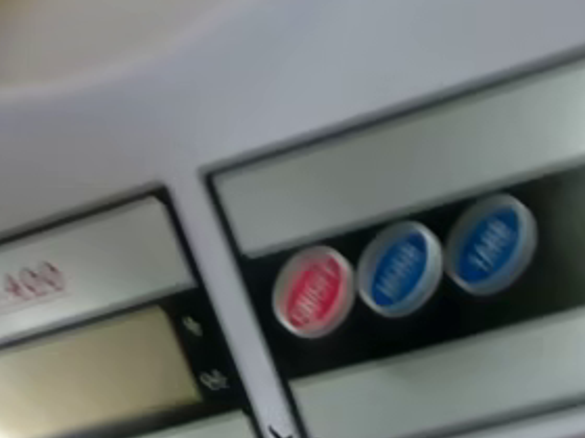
Would shoving the blue TARE button at (492, 238) rightward bring it closer to the middle of the picture? -> no
If the robot shifts sideways to the camera's left, does it go toward or away from the blue TARE button at (492, 238)? -> away from
